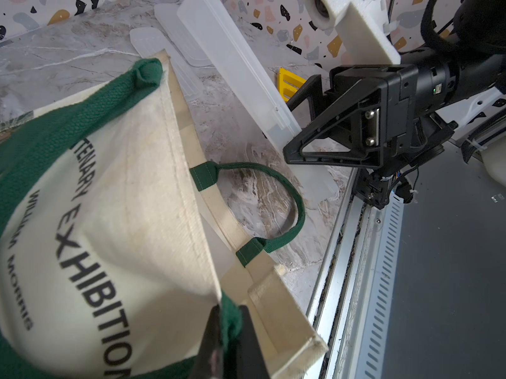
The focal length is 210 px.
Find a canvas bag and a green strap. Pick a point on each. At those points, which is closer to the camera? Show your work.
Canvas bag: at (178, 279), depth: about 9.3 cm
Green strap: at (248, 254), depth: about 29.7 cm
Compare the depths: 9.3 < 29.7
Closer to the camera: canvas bag
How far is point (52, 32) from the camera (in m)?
0.446
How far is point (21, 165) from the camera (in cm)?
14.1
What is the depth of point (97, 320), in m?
0.099
